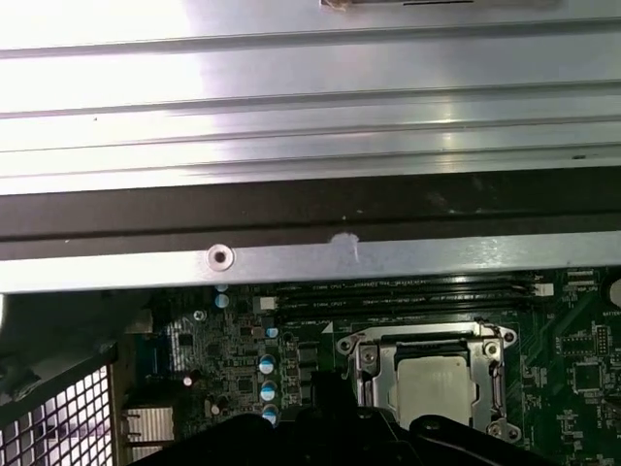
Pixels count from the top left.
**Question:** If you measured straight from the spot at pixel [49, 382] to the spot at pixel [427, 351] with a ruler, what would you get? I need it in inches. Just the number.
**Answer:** 7.0

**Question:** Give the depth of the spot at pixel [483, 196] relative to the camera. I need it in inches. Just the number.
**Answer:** 2.7

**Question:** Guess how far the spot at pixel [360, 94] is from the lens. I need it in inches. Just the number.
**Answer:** 9.6

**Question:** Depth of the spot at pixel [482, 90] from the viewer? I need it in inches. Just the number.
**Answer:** 9.6

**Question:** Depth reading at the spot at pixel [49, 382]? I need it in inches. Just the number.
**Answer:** 5.5

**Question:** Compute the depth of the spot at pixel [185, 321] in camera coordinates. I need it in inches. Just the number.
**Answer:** 8.6

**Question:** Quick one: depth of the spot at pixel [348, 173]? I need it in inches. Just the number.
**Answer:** 9.9

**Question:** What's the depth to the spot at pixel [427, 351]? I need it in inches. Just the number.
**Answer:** 8.5

